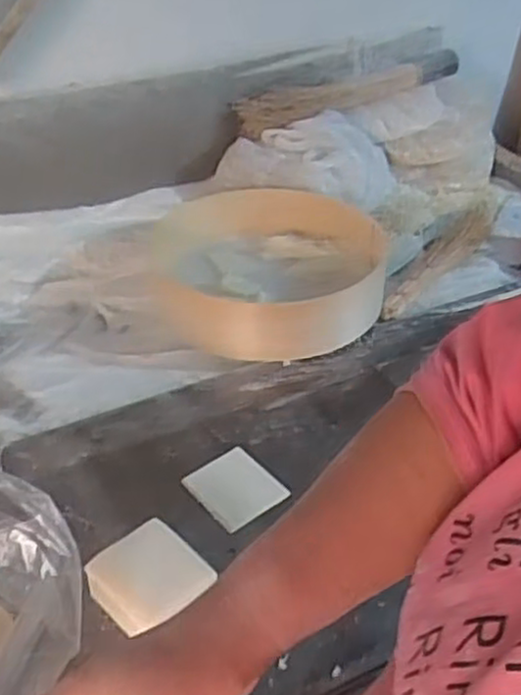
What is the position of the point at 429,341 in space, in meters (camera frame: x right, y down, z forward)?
(0.207, -0.007, 0.908)

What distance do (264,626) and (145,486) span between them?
15.97 inches

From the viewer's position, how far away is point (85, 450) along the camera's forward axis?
2.442ft

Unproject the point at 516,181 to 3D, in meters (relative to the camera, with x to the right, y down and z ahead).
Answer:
(0.441, -0.284, 1.289)

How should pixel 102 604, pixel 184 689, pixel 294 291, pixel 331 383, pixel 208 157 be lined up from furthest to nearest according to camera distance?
pixel 208 157 → pixel 294 291 → pixel 331 383 → pixel 102 604 → pixel 184 689

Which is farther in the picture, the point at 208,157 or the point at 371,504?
the point at 208,157

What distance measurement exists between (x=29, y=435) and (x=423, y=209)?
71.7cm

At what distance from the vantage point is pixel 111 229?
43.62 inches

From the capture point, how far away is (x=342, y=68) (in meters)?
1.24

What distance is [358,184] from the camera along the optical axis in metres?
1.12

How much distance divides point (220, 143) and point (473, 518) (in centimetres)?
93.9

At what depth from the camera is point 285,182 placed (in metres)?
1.09

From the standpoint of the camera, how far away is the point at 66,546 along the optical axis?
0.54 meters

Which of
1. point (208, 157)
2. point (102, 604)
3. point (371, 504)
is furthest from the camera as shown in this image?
point (208, 157)

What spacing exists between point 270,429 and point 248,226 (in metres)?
0.40

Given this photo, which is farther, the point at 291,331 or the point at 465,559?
the point at 291,331

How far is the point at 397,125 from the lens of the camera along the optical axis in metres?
1.21

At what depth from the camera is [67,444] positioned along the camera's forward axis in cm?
74.9

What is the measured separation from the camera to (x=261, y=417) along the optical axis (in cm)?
79.3

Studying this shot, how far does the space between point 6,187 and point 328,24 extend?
0.75 meters

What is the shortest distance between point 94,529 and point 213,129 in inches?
27.37

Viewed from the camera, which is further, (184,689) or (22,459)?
(22,459)

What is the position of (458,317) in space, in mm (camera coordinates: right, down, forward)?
(260, -39, 972)
